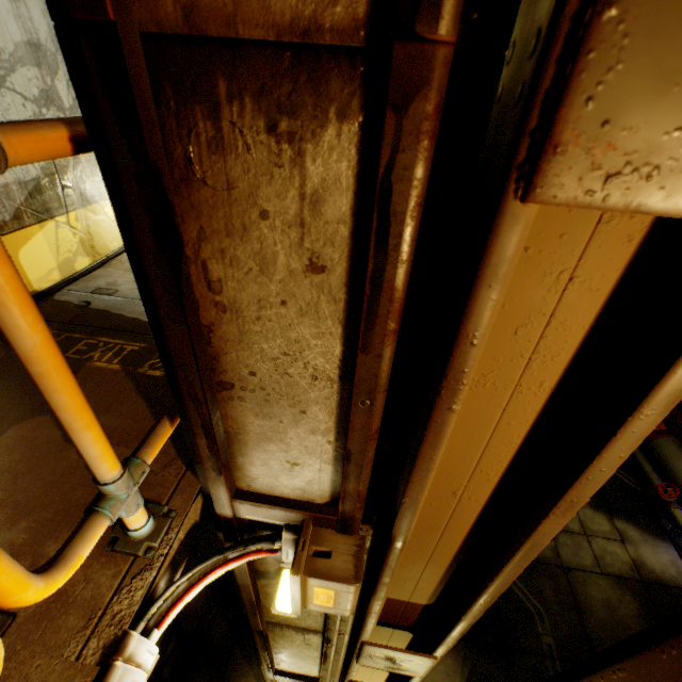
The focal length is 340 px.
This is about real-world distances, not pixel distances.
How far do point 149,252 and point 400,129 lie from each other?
0.56 m

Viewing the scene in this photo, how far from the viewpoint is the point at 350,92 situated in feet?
1.86

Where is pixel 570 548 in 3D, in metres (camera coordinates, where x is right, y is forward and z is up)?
(4.83, 7.17, -4.36)

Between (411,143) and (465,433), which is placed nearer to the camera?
(411,143)

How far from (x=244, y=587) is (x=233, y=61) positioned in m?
2.24

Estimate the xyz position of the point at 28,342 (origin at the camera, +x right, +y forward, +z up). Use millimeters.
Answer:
(-697, 760, -4)

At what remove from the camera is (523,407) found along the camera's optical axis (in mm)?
1024

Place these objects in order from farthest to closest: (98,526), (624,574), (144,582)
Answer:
(624,574) > (144,582) > (98,526)

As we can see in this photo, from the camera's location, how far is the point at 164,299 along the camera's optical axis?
0.80 meters

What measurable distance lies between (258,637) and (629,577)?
814cm

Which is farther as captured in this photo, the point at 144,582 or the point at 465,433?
the point at 144,582

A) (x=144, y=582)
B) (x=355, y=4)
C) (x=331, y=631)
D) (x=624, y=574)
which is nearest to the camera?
(x=355, y=4)

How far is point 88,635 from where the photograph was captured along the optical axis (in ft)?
3.54

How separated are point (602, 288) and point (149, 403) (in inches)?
79.5

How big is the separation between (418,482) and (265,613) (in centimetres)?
196

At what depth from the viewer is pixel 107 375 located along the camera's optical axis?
6.59 ft

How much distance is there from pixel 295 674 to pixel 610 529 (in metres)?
7.85

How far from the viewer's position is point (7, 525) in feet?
4.34

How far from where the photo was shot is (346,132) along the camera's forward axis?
0.60 m

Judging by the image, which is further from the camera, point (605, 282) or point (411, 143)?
point (605, 282)

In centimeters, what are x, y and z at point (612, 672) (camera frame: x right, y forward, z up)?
(183, 230, -224)

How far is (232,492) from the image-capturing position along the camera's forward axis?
133 cm

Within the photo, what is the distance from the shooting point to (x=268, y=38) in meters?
0.54
